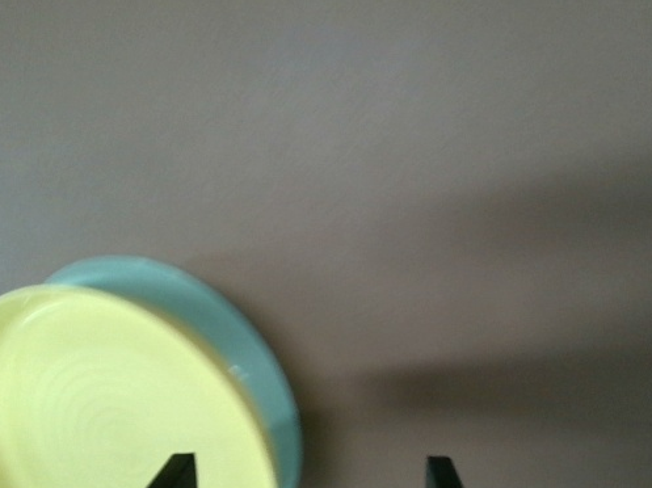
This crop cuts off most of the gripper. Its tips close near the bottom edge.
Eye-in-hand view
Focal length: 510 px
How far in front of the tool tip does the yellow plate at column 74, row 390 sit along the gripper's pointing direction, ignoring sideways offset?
10.1 cm

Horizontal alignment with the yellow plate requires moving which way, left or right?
Left

